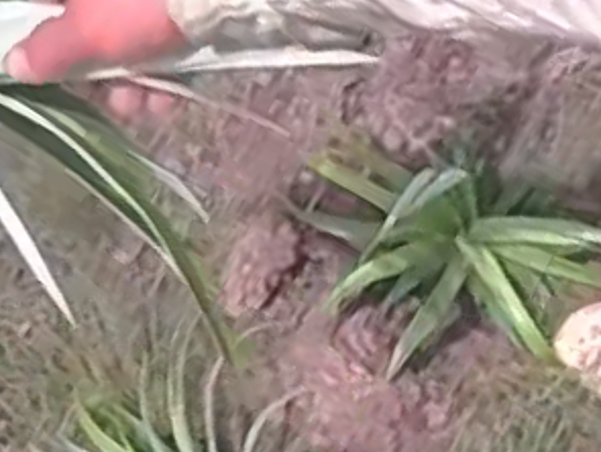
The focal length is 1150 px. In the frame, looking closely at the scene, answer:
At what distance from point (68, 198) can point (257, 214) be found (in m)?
0.277

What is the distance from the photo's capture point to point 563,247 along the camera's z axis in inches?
48.11

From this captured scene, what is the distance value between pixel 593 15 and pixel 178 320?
3.363 ft

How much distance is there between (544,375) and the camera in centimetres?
123.2

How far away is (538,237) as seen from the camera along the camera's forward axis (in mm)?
1235

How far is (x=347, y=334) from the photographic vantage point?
1269 millimetres

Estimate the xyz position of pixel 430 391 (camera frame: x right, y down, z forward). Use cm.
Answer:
(14.2, 18.2, 126.9)

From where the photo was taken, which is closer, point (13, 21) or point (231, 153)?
point (13, 21)

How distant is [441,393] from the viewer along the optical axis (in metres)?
1.269

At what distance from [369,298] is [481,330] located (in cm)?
15.7

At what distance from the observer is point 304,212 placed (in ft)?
4.335

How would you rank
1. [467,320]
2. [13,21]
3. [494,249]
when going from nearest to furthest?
[13,21] < [494,249] < [467,320]

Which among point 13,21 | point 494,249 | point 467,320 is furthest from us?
point 467,320

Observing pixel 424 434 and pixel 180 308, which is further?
pixel 180 308

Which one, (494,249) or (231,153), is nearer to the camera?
(494,249)

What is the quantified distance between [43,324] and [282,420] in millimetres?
336

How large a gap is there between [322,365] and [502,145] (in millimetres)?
317

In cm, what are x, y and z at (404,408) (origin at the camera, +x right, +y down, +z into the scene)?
(11.2, 19.8, 125.4)

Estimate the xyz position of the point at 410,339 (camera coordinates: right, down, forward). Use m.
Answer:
(0.119, 0.123, 1.256)

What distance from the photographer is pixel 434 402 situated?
1268 mm

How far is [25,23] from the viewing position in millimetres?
564

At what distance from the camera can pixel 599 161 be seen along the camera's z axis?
1294 millimetres

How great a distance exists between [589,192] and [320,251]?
0.304 m
